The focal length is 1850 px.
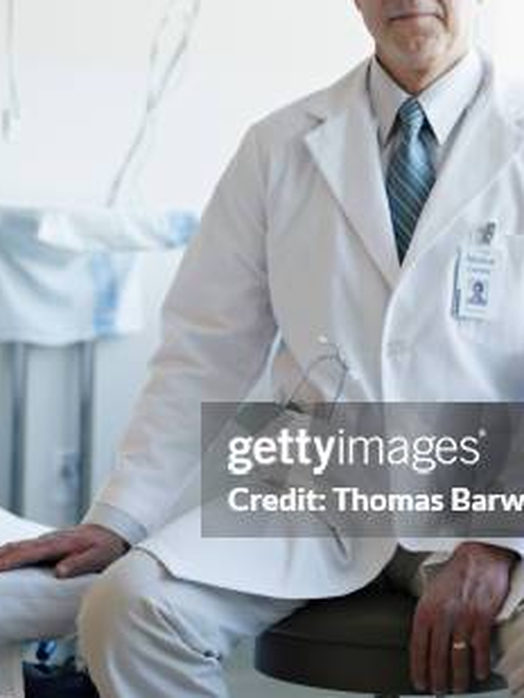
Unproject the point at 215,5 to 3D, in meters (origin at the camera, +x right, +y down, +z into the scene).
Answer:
(-0.09, -0.70, 3.75)

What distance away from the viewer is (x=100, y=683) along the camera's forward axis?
1981 millimetres

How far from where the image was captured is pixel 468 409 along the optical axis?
2174 millimetres

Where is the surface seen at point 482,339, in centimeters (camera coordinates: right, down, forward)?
(26, -1, 217)

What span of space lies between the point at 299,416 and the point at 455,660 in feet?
1.37

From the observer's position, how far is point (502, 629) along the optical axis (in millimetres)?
1959

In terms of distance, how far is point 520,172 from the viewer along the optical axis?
2.23m

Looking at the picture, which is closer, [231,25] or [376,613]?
[376,613]

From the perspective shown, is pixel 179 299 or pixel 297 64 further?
pixel 297 64

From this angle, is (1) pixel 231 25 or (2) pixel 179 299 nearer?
(2) pixel 179 299

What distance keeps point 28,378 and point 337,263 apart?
1.55 meters

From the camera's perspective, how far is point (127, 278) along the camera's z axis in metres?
3.69

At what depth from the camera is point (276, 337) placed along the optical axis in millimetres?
2437

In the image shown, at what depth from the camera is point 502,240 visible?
2174 mm

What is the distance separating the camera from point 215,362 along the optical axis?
2352 mm

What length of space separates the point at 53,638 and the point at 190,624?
157mm

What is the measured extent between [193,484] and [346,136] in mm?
1165

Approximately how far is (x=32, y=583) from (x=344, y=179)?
0.64 meters

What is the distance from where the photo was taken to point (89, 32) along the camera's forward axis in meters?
3.67

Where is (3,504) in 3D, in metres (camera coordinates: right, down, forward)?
(-0.52, 0.31, 3.72)

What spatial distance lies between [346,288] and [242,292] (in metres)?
0.18
